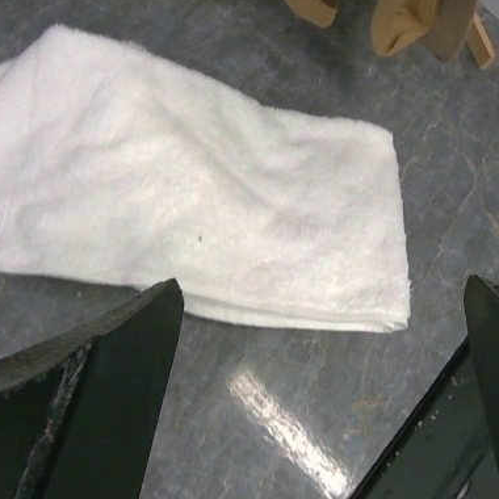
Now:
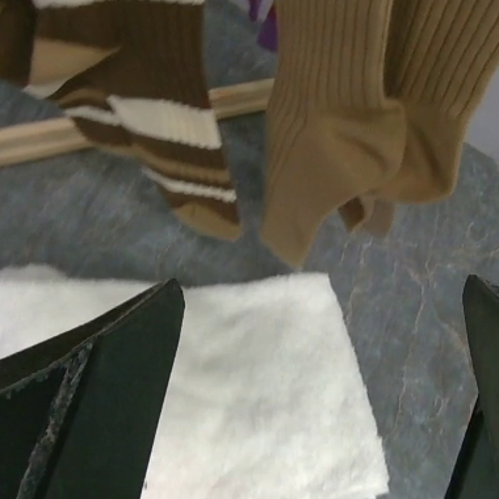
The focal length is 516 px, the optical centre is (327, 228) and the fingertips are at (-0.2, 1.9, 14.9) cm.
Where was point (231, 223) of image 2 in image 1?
[330, 8]
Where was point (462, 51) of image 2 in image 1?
out of view
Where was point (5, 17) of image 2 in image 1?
out of view
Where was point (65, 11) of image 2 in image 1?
out of view
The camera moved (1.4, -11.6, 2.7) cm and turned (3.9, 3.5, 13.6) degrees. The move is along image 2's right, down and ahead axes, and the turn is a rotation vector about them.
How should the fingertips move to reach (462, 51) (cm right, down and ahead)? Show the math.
Match in image 1: out of view, so can't triangulate
Estimated depth ~ 20.8 cm
Right of the camera = (x - centre x) * depth / focal length = (462 - 327) * 20.8 / 516 = 5.4 cm
Down from the camera = (y - centre y) * depth / focal length = (51 - 228) * 20.8 / 516 = -7.1 cm
From the fingertips = (right, down, depth) - fingertips = (5.4, -7.1, 20.8) - (-0.2, 1.9, 14.9) = (5.6, -9.0, 5.9) cm
Between the fingers? no
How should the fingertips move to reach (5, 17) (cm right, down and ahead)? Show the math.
Match in image 1: out of view, so can't triangulate
Estimated depth ~ 23.4 cm
Right of the camera ~ -14.8 cm
Down from the camera ~ -9.7 cm
From the fingertips = (right, down, depth) - fingertips = (-14.8, -9.7, 23.4) - (-0.2, 1.9, 14.9) = (-14.6, -11.6, 8.5) cm
Between the fingers? no
